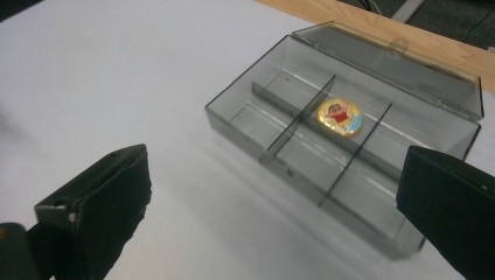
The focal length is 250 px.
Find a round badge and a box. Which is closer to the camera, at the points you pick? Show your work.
Round badge: at (339, 114), depth ≈ 25.3 cm
Box: at (417, 97), depth ≈ 21.8 cm
Comparison: 21.8 < 25.3
Answer: box
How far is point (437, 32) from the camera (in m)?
1.194
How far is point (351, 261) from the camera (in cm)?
19.0
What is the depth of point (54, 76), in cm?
31.2
